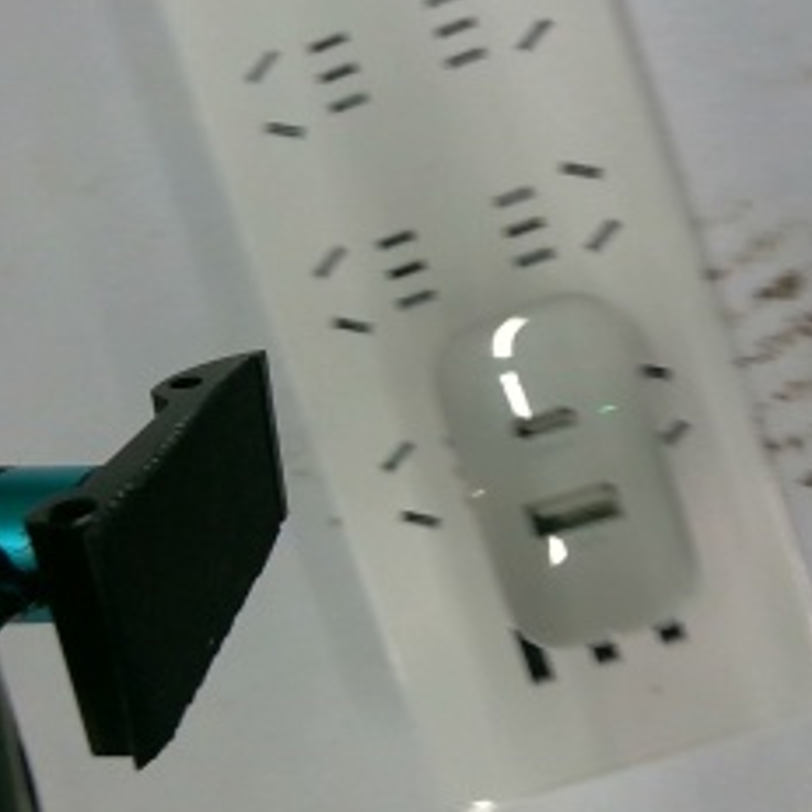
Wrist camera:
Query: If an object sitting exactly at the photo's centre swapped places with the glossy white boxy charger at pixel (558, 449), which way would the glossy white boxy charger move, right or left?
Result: left
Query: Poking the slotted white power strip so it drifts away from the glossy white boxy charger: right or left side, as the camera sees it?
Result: right
